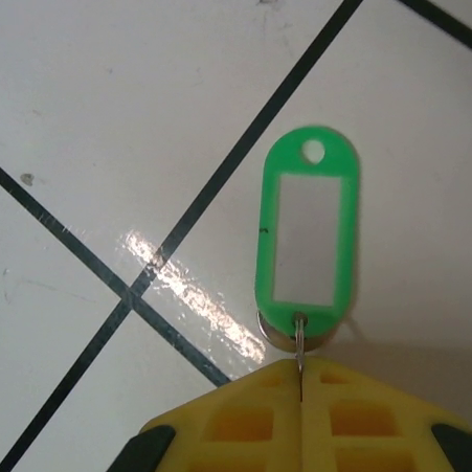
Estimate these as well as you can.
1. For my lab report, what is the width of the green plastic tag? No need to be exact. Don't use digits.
Two centimetres.
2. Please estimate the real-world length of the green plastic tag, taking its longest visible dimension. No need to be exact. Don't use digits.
Four centimetres.
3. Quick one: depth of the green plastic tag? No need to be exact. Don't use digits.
Ten centimetres.
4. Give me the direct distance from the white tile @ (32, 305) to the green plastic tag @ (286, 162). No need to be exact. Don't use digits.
Eight centimetres.
